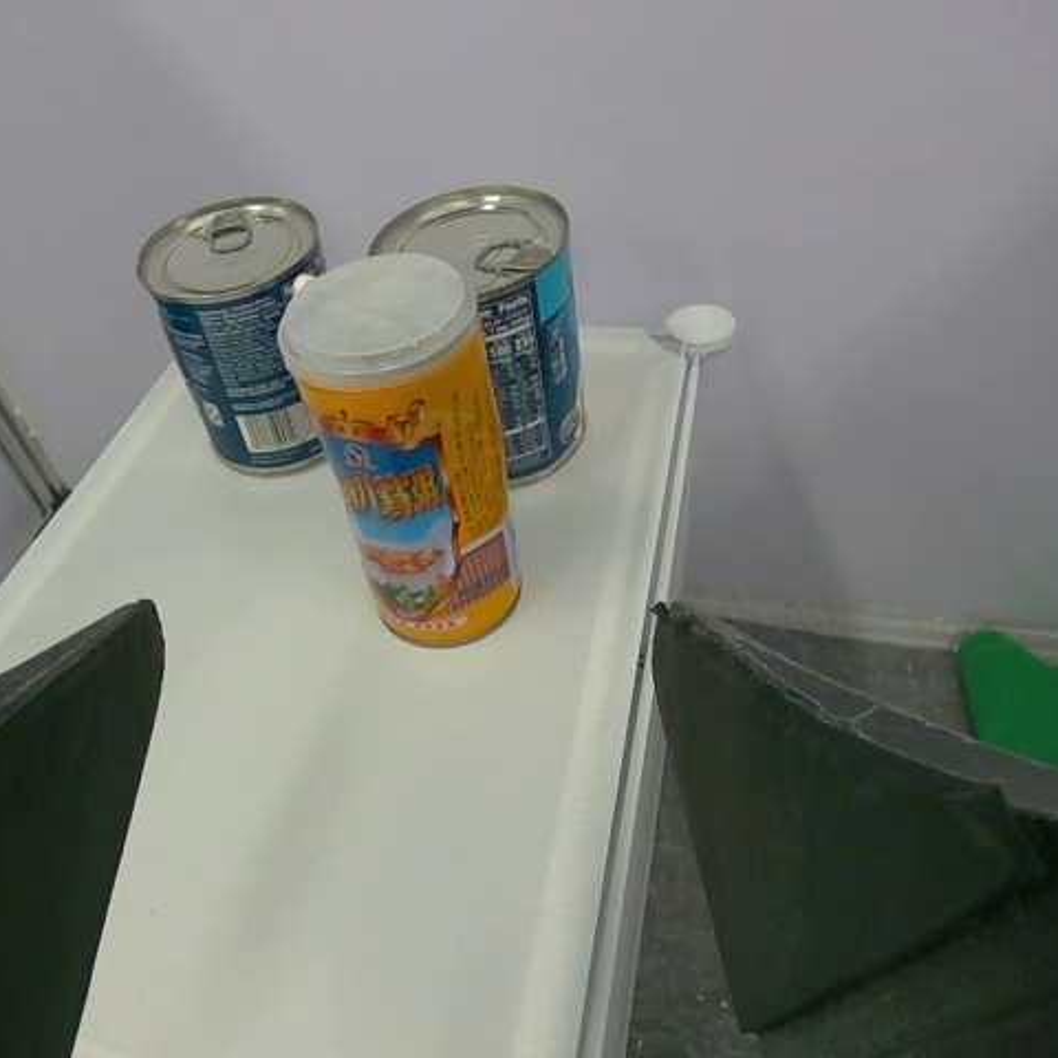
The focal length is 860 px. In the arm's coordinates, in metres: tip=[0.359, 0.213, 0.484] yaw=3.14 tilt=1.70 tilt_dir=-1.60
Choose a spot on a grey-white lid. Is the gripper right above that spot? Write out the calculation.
Grey-white lid: pixel (225, 247)
Spot straight below the gripper: (497, 972)
Error right in the picture ≈ -0.093 m
Error up in the picture ≈ 0.285 m
Picture right, in the arm's axes = (cos(yaw), sin(yaw)) = (cos(3.14), sin(3.14)) = (-1.000, 0.002)
Picture up, in the arm's axes = (-sin(yaw), cos(yaw)) = (-0.002, -1.000)
Move = error right · picture right + error up · picture up = -0.093 · (-1.000, 0.002) + 0.285 · (-0.002, -1.000) = (0.092, -0.285) m
New position = tip + move = (0.359, 0.213) + (0.092, -0.285) = (0.451, -0.072) m
Distance to move = √(0.092² + (-0.285)²) = 0.299 m
Lined up (within 0.02 m)? 0.299 ≥ 0.02, so no
